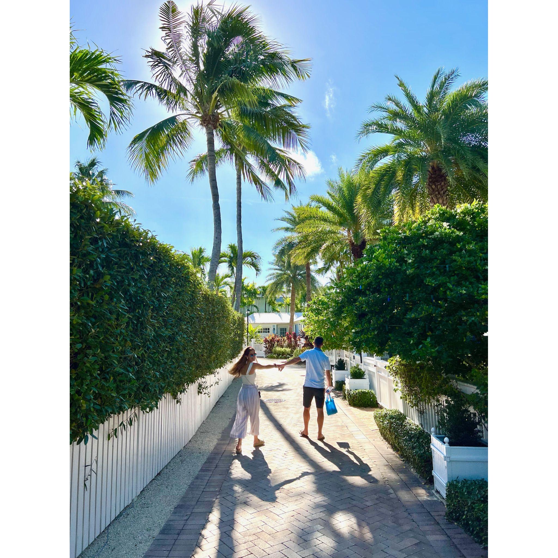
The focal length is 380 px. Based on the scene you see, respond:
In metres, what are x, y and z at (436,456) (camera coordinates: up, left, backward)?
(-2.29, -2.04, -4.87)

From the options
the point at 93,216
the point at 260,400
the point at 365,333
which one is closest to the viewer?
the point at 93,216

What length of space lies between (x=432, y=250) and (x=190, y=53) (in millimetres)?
9815

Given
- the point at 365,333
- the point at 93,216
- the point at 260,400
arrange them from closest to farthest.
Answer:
the point at 93,216 → the point at 365,333 → the point at 260,400

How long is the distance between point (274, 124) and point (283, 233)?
20.6m

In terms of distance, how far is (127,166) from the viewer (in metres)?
11.4

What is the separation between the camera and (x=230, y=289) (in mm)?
44562

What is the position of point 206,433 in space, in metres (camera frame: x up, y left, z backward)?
(-3.48, 1.63, -8.51)

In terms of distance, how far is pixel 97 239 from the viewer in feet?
10.9

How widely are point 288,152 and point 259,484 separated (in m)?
12.5

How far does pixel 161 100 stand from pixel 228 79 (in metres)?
2.84

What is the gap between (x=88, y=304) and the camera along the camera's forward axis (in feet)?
10.0

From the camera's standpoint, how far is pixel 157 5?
988cm

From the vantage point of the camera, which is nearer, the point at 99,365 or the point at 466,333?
the point at 99,365

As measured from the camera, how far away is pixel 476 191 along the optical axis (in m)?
12.2

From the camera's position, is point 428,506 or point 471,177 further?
point 471,177

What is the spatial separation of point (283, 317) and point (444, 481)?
41228mm

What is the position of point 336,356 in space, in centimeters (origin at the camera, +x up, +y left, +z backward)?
(-397, -297, -1942)

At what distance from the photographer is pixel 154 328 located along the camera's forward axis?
15.4 feet

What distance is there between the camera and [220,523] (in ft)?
13.7

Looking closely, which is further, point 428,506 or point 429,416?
point 429,416

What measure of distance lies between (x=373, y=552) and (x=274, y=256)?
118ft

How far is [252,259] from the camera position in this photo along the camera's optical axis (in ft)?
109
